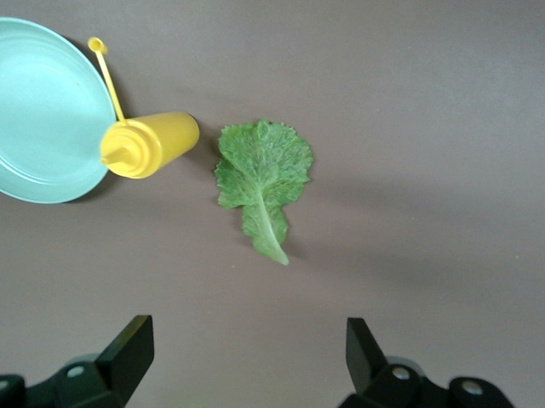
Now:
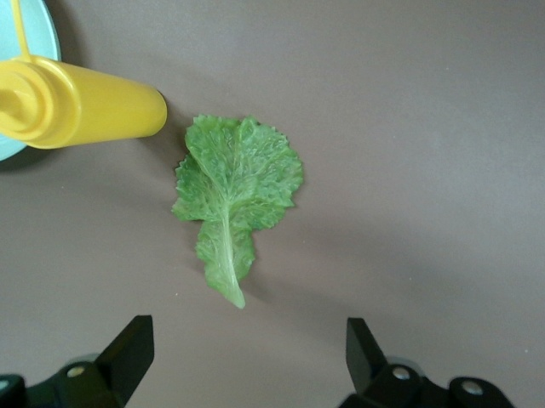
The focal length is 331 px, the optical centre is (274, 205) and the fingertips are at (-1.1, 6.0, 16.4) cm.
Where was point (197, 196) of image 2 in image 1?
[234, 188]
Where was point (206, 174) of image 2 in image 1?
[239, 170]
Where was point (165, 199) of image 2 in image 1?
[211, 195]
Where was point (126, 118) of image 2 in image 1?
[180, 143]
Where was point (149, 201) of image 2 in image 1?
[198, 200]
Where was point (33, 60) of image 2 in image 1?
[127, 123]
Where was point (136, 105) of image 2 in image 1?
[182, 131]
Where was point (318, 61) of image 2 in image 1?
[307, 64]
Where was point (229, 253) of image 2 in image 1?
[269, 226]
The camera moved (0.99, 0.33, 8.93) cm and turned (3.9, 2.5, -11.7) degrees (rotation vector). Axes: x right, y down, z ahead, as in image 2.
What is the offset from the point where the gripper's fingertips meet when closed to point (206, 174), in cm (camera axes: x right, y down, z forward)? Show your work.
Match in image 1: (239, 170)
Lens distortion: small
With the camera's turn undone = (239, 170) rotated by (-3.9, -2.5, 11.7) degrees = (230, 185)
Disparity in x = 230 - 206 = 24 px
Pixels from centre = 230 - 274 = -44 px
Depth = (focal length × move right - pixels from centre × move ahead) / disparity = (331 × 0.99 - (-44) × 8.93) / 24 = (327.69 - (-392.92)) / 24 = 720.61 / 24 = 30.0 cm
Right of the camera = (x - centre x) × depth / focal length = (206 - 274) × 30.0 / 331 = -6.2 cm
Down from the camera = (y - centre y) × depth / focal length = (174 - 205) × 30.0 / 331 = -2.8 cm
Offset = (right, down, depth) - fingertips = (-6.2, -2.8, 30.0) - (-1.1, 6.0, 16.4) = (-5.1, -8.8, 13.6) cm
Between the fingers? no
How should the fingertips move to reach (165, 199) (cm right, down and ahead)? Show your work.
Match in image 1: (211, 195)
Lens distortion: small
With the camera's turn undone = (211, 195) rotated by (-3.9, -2.5, 11.7) degrees = (197, 203)
Disparity in x = 197 - 165 = 32 px
Pixels from centre = 197 - 274 = -77 px
Depth = (focal length × move right - pixels from centre × move ahead) / disparity = (331 × 0.99 - (-77) × 8.93) / 32 = (327.69 - (-687.61)) / 32 = 1015.3 / 32 = 31.7 cm
Right of the camera = (x - centre x) × depth / focal length = (165 - 274) × 31.7 / 331 = -10.4 cm
Down from the camera = (y - centre y) × depth / focal length = (199 - 205) × 31.7 / 331 = -0.6 cm
Offset = (right, down, depth) - fingertips = (-10.4, -0.6, 31.7) - (-1.1, 6.0, 16.4) = (-9.3, -6.6, 15.3) cm
Between the fingers? no
